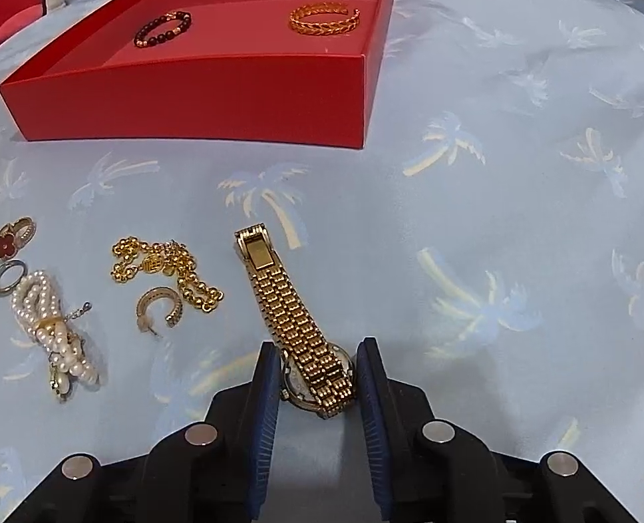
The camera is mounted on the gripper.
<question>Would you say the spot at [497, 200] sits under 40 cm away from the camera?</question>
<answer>yep</answer>
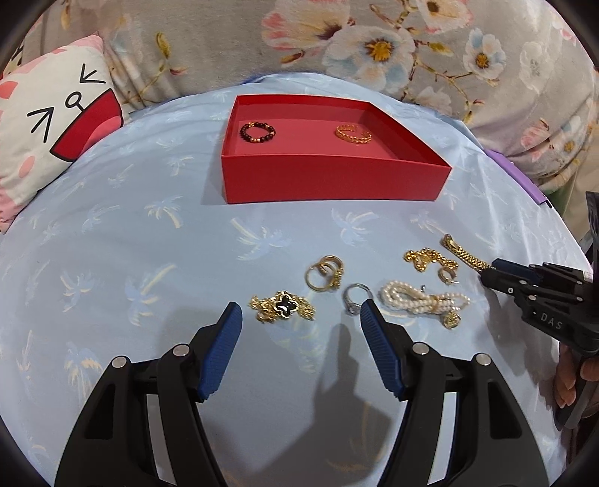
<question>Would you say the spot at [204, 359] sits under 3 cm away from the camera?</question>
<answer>nope</answer>
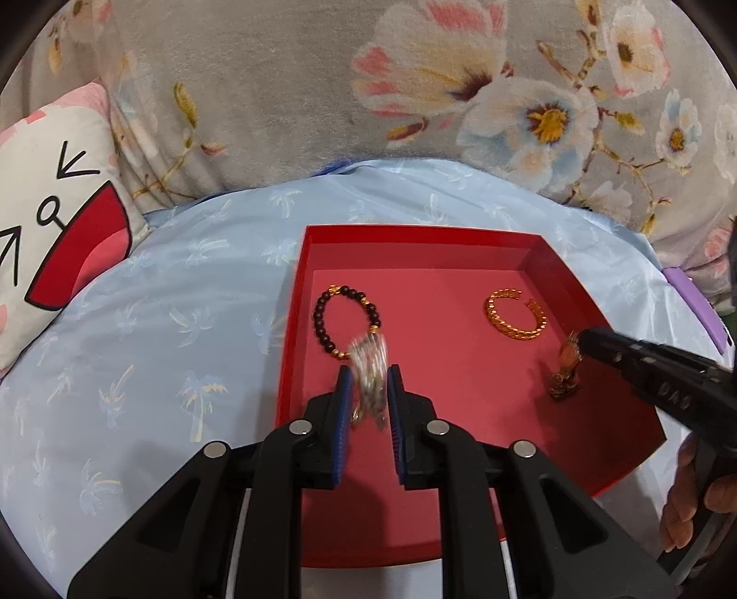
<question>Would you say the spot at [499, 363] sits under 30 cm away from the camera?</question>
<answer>yep</answer>
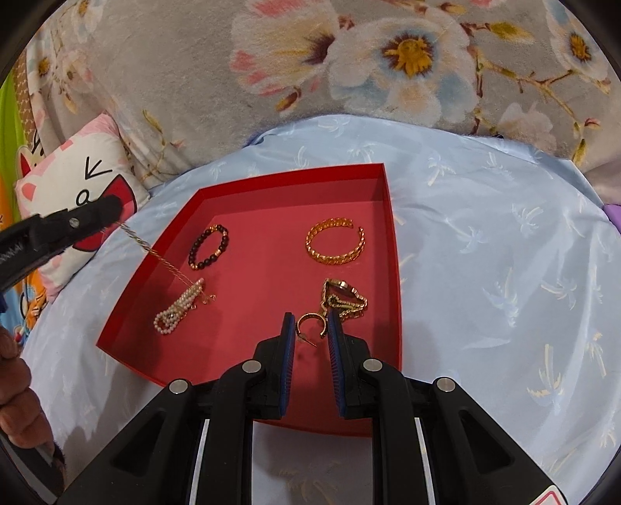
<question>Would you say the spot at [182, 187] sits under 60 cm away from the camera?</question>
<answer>yep</answer>
